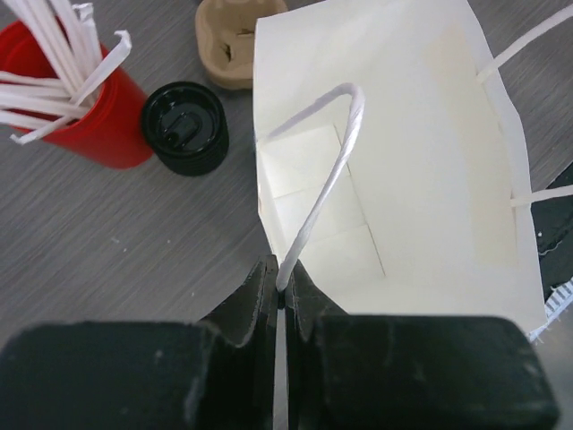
greater camera distance (the spot at (57, 159), the spot at (215, 103))	The spot at (57, 159).
greater camera distance (the black lid at (186, 127), the spot at (177, 18))	The spot at (177, 18).
the spot at (153, 295) depth (from camera)	439 mm.
range to the spot at (119, 210)	442 mm.
est. distance the black lid at (186, 127) to the spot at (215, 103)	43 mm.
est. distance the spot at (177, 18) to the spot at (57, 159)	239 mm.
the spot at (17, 205) distance to camera	438 mm.
